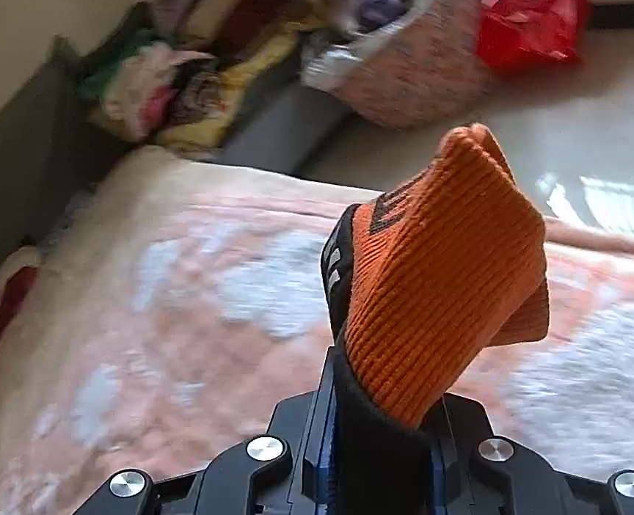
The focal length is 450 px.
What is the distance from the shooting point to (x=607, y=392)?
13.0cm

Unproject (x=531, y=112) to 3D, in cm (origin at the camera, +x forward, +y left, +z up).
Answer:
(100.5, -53.4, 37.0)

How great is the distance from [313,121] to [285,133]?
0.109m

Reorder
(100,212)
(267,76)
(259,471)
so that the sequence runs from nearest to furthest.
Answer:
1. (259,471)
2. (100,212)
3. (267,76)

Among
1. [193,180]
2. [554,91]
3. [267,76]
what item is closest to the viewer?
[193,180]

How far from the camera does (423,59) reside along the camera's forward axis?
1108 mm

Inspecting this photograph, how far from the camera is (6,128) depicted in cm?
159.1

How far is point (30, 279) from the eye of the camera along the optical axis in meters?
1.445

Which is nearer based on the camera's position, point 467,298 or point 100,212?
point 467,298

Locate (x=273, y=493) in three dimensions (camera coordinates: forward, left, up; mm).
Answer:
(71, 9, -41)

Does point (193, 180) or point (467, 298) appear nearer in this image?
point (467, 298)

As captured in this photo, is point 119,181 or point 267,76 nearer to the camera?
point 119,181

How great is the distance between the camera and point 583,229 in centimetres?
18.7

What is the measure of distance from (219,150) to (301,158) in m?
0.286

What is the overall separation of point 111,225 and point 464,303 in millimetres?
994

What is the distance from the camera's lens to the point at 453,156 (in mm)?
78

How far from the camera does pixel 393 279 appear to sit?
0.273 feet

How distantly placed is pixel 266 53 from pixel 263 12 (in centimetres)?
17.0

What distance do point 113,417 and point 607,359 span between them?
38.6 centimetres

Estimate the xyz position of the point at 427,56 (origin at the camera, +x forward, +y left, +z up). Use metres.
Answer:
(1.100, -0.284, 0.541)

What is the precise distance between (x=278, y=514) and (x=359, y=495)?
0.027 m

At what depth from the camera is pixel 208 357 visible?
317 millimetres

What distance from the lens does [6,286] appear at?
1448 mm
